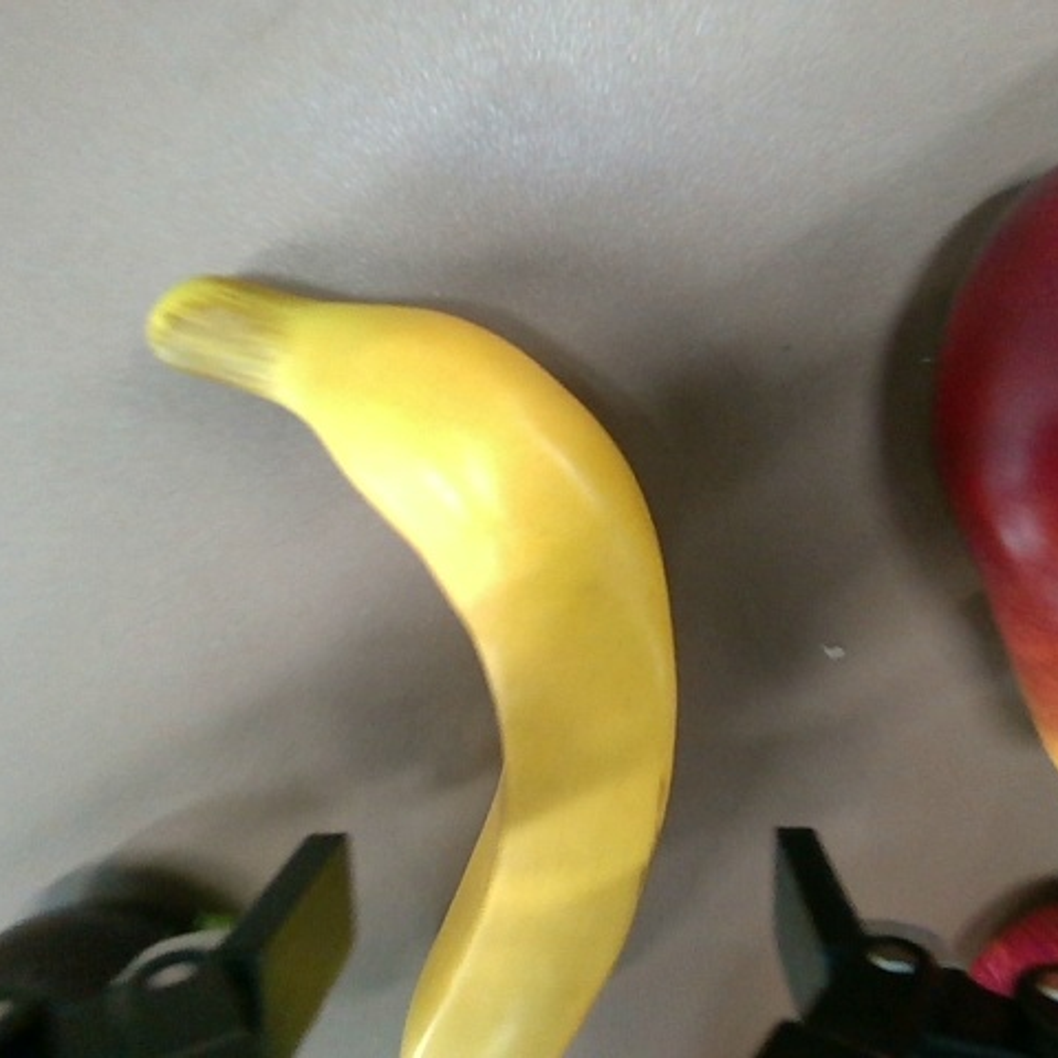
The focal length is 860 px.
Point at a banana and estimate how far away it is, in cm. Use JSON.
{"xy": [483, 461], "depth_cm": 13.9}
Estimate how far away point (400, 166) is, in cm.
14.6
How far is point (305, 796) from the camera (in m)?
0.191
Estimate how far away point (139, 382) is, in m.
0.156
